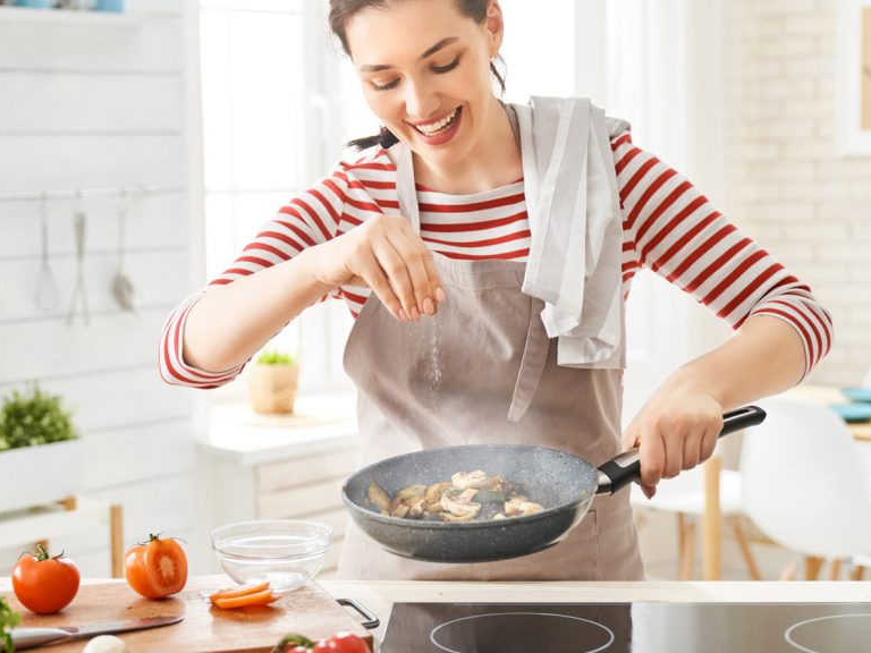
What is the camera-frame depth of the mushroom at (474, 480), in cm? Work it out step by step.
Edges: (451, 481), (491, 478)
Actual size across the line of sight ≈ 4.6 cm
Size in pixels = sqrt((491 - 451)^2 + (481 - 478)^2) = 40 px
Focal length ≈ 1310 px
Distance from the camera = focal length * actual size / size in pixels = 1310 * 4.6 / 40 = 150.6 cm
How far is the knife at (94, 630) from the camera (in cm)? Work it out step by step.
Edges: (10, 635), (182, 621)
Actual size across the line of sight ≈ 16.9 cm
Size in pixels = sqrt((182 - 10)^2 + (635 - 621)^2) = 173 px
Distance from the camera = focal length * actual size / size in pixels = 1310 * 16.9 / 173 = 128.0 cm
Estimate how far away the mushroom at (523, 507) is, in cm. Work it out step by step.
Edges: (506, 516), (544, 508)
Actual size across the line of sight ≈ 4.2 cm
Size in pixels = sqrt((544 - 506)^2 + (516 - 508)^2) = 39 px
Distance from the camera = focal length * actual size / size in pixels = 1310 * 4.2 / 39 = 141.1 cm
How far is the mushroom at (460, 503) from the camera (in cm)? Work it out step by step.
Edges: (439, 504), (481, 504)
Actual size across the line of sight ≈ 4.5 cm
Size in pixels = 481 - 439 = 42 px
Distance from the camera = focal length * actual size / size in pixels = 1310 * 4.5 / 42 = 140.4 cm
